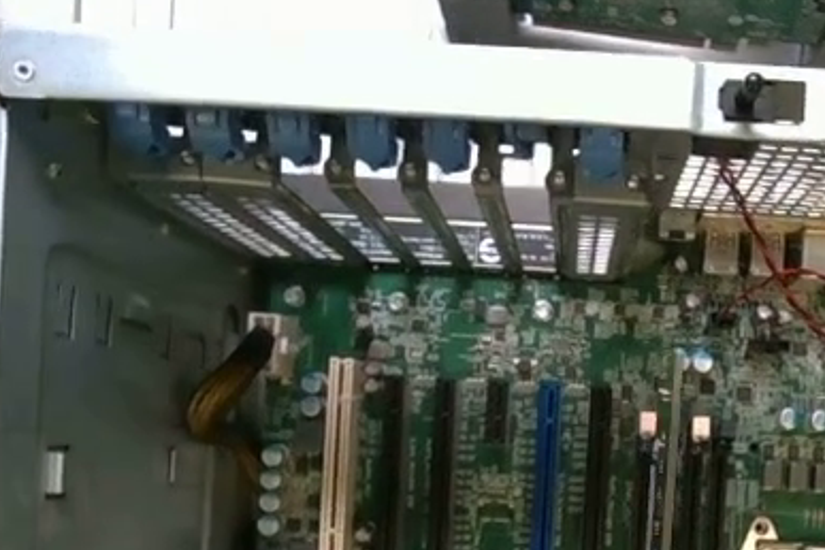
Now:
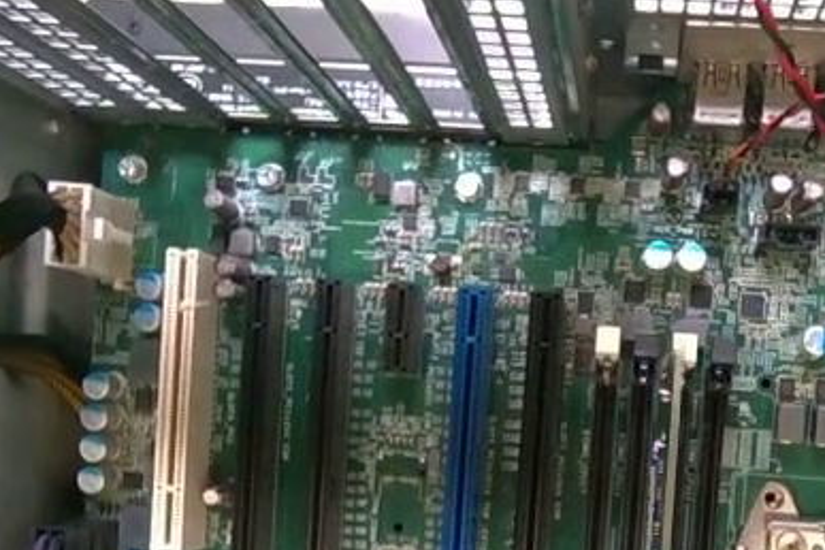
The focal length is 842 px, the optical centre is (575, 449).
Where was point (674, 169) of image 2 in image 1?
[690, 302]
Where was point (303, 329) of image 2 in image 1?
[423, 412]
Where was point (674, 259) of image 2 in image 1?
[691, 363]
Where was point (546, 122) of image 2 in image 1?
[603, 270]
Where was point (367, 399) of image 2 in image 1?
[470, 462]
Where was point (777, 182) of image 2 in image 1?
[760, 310]
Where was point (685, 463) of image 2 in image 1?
[698, 504]
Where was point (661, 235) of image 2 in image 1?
[680, 345]
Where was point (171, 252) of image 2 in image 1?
[333, 360]
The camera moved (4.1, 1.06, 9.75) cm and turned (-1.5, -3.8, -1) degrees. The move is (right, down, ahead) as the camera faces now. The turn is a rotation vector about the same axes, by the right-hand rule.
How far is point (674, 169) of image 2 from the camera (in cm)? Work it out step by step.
Match in image 1: (690, 302)
Lens distortion: small
Corrected for the turn = (690, 302) rotated by (1.5, 3.8, 1) degrees = (751, 280)
Parallax in y = 280 - 169 = 111 px
Pixels from centre = 280 - 449 = -169 px
Depth = (focal length × move down - pixels from centre × move ahead) / parallax = (842 × 1.06 - (-169) × 9.75) / 111 = (892.52 - (-1647.75)) / 111 = 2540.27 / 111 = 22.9 cm
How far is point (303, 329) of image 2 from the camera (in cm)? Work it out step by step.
Match in image 1: (423, 412)
Lens distortion: small
Corrected for the turn = (423, 412) rotated by (1.5, 3.8, 1) degrees = (481, 388)
Parallax in x = 481 - 303 = 178 px
Pixels from centre = 481 - 575 = -94 px
Depth = (focal length × move right - pixels from centre × move ahead) / parallax = (842 × 4.1 - (-94) × 9.75) / 178 = (3452.2 - (-916.5)) / 178 = 4368.7 / 178 = 24.5 cm
